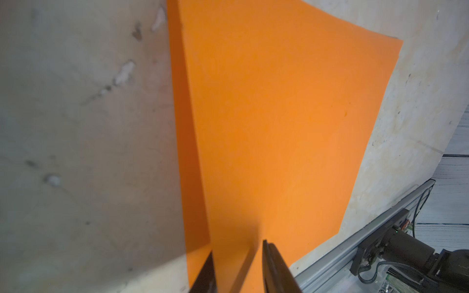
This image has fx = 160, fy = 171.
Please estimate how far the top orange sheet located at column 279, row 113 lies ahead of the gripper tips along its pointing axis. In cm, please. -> 3 cm from the fingertips.
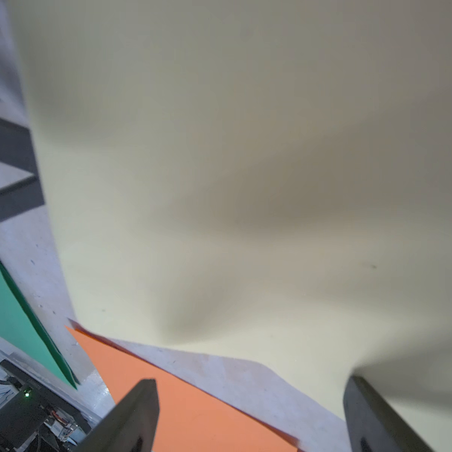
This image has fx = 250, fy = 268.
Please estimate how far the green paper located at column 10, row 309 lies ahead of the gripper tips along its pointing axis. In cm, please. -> 13 cm from the fingertips.
